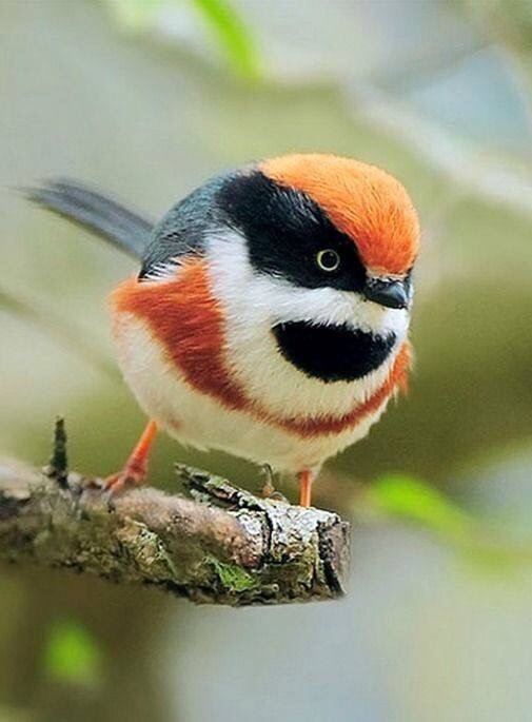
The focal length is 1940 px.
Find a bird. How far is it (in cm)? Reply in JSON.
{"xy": [261, 308], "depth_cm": 30.0}
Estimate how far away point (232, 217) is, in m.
0.306
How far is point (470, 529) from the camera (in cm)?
34.9
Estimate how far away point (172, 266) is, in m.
0.322
